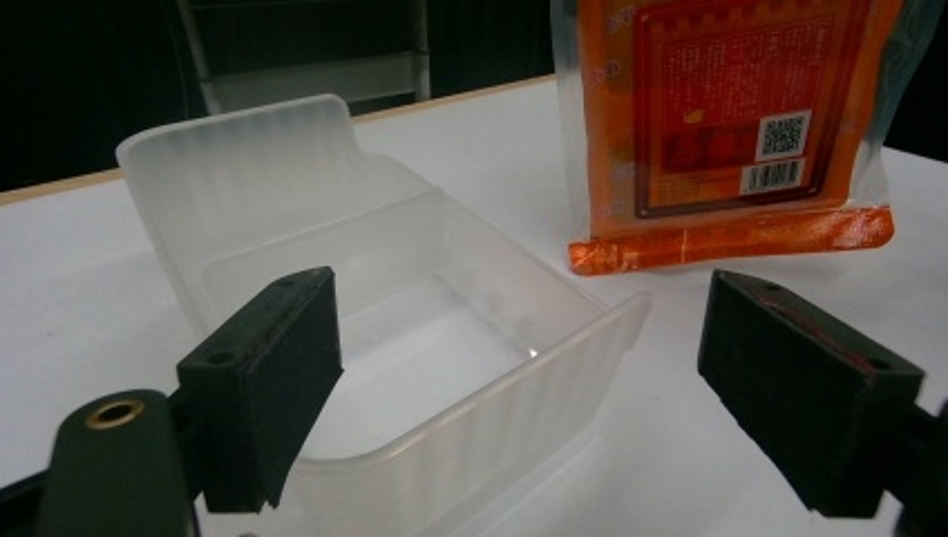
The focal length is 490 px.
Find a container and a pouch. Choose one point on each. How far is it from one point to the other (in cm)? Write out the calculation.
Container: pixel (370, 303), depth ≈ 28.5 cm
Pouch: pixel (734, 124), depth ≈ 26.6 cm
Gap across the image ≈ 22.8 cm
Depth gap = 28.5 - 26.6 = 1.9 cm
Straight-line distance = √(gap across the image² + depth gap²) = √(22.8² + 1.9²) = 22.9 cm
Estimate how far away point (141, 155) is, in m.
0.247
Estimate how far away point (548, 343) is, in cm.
24.6
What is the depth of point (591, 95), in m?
0.263
